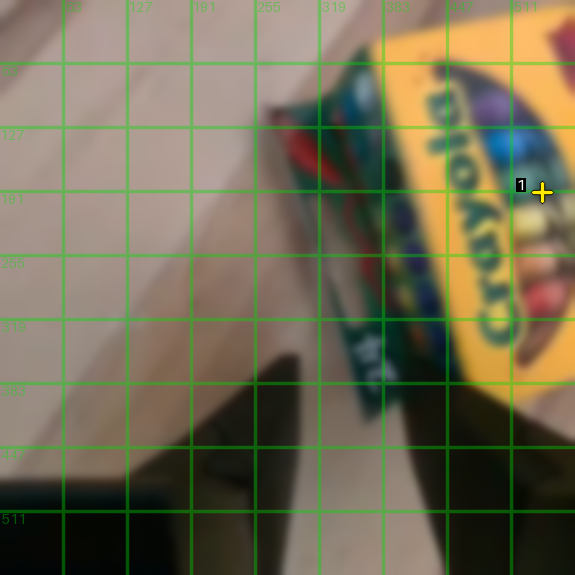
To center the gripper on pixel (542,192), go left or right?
right
